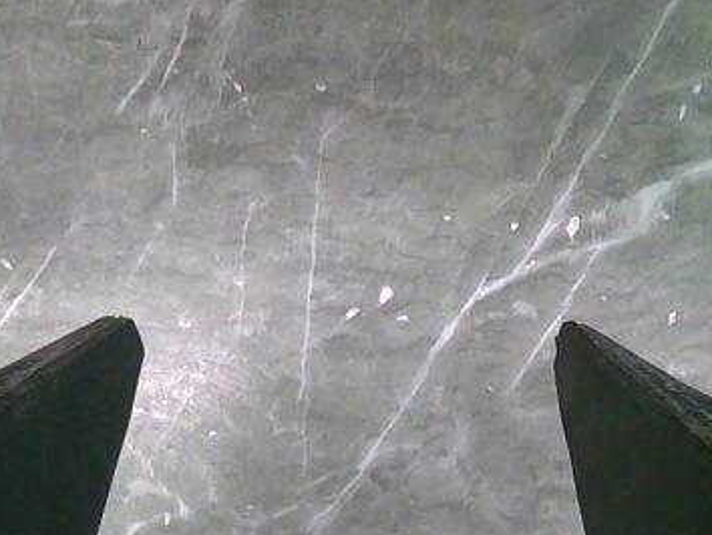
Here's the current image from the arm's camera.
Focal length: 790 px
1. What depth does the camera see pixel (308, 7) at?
24.8 centimetres
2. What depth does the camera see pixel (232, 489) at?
28.2 centimetres
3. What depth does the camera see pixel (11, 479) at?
9.9 centimetres
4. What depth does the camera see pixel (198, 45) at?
25.0 centimetres
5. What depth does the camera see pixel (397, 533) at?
28.7 centimetres
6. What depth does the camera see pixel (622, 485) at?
11.3 centimetres
